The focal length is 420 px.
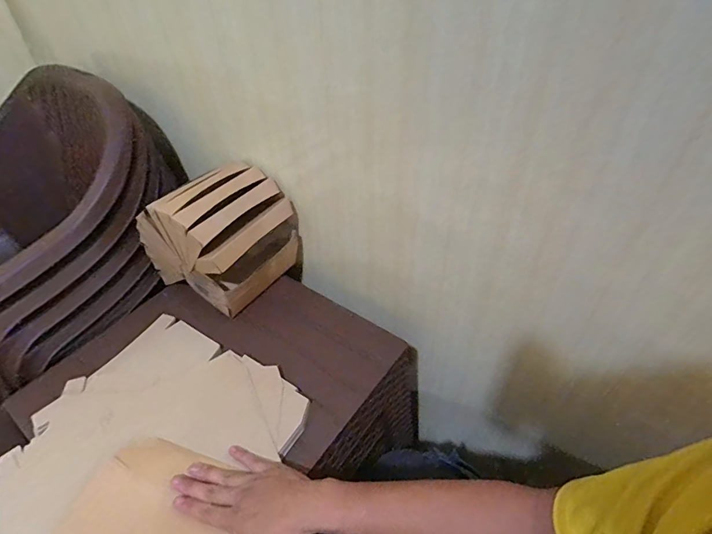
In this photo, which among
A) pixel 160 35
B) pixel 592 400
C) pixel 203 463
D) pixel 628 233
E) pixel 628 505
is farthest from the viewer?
pixel 160 35

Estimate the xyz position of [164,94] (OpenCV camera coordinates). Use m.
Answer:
(-0.363, -0.326, 0.788)

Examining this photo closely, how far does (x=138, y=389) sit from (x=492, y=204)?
1.856 ft

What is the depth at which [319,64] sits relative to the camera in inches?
21.19

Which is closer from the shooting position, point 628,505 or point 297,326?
point 628,505

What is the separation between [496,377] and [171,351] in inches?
21.07

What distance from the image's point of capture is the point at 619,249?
44.6cm

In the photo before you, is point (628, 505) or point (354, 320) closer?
point (628, 505)

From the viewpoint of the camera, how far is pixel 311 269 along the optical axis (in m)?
0.822

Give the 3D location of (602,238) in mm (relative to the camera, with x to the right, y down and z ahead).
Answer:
(266, -31, 450)

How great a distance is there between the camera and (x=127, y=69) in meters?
0.805

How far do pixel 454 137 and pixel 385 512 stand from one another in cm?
41.2

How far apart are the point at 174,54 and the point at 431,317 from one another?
24.53 inches

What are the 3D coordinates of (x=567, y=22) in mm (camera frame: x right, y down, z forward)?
(191, -221, 375)

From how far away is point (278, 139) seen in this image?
2.182 feet

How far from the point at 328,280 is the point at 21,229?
29.63 inches

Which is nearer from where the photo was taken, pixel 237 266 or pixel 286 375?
pixel 286 375

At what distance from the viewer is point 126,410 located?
0.595 meters

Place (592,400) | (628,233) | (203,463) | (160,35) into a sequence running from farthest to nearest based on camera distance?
(160,35)
(592,400)
(203,463)
(628,233)

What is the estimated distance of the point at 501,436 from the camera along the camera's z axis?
78.5 cm

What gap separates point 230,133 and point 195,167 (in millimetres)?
185

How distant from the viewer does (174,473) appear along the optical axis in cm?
52.0

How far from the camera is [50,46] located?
935mm
